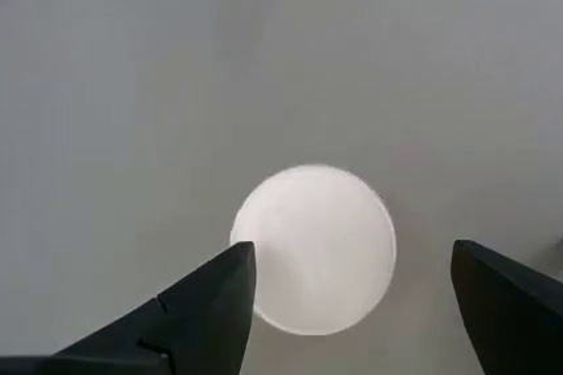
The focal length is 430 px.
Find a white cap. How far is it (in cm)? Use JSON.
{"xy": [314, 247], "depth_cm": 11.2}
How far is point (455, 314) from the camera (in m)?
0.166
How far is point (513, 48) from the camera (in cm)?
18.7
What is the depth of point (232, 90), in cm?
20.0
